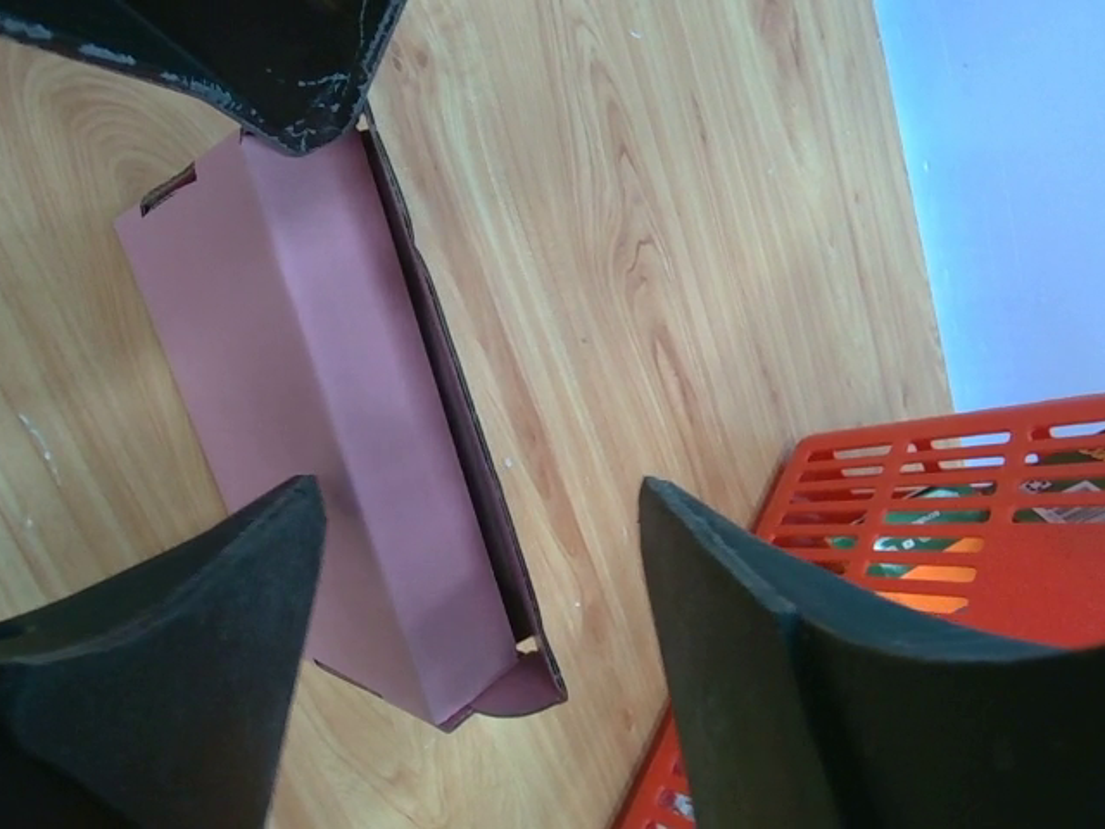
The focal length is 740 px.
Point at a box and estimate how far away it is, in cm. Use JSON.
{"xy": [270, 246], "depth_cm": 13.5}
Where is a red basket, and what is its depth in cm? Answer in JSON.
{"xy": [1022, 517], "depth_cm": 29.7}
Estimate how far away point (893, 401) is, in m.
0.517
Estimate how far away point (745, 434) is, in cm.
38.6
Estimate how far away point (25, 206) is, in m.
0.176
